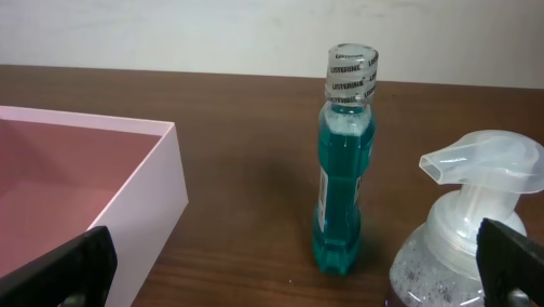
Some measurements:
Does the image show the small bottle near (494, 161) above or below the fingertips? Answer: above
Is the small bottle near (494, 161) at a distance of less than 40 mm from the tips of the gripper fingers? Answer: no
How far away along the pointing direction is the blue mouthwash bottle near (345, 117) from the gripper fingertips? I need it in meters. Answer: about 0.125 m
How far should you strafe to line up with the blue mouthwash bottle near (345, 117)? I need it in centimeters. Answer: right 3.9 cm
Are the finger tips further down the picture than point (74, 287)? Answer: no
